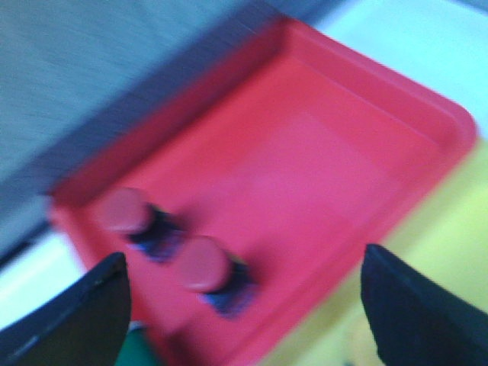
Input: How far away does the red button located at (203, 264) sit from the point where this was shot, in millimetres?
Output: around 243 mm
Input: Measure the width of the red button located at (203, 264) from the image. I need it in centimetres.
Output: around 3.7 cm
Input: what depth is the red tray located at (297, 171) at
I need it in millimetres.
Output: around 350 mm
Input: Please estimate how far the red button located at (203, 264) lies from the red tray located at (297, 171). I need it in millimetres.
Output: around 145 mm
